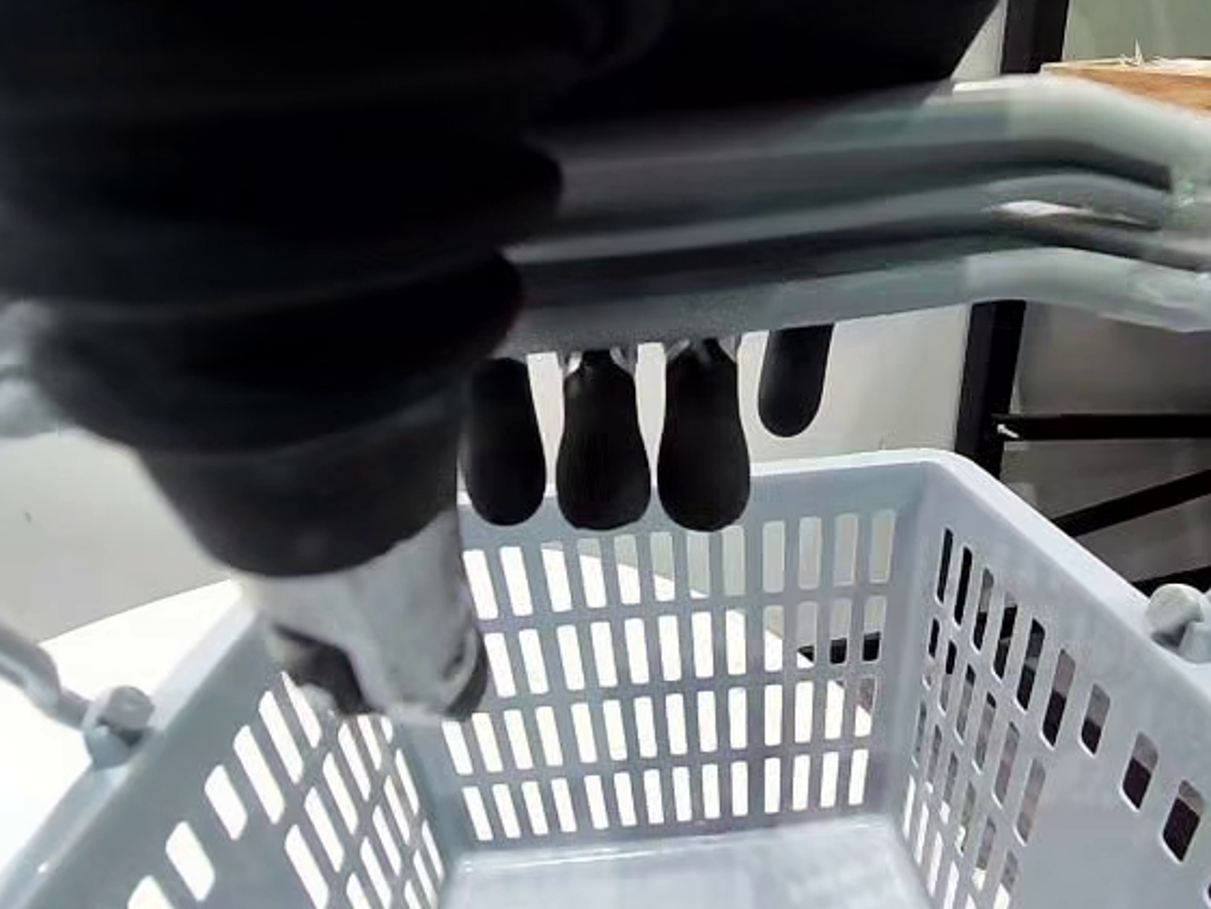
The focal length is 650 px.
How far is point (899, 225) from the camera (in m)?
0.068
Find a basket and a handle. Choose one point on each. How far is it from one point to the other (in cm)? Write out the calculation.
Basket: pixel (875, 698), depth ~ 30.0 cm
Handle: pixel (718, 468), depth ~ 11.5 cm
Gap in the image plane ~ 16.1 cm
Depth gap = 30.0 - 11.5 = 18.5 cm
Straight-line distance = sqrt(gap in the image plane**2 + depth gap**2) = sqrt(16.1**2 + 18.5**2) = 24.5 cm
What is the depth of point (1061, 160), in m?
0.063
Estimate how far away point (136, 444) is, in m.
0.054
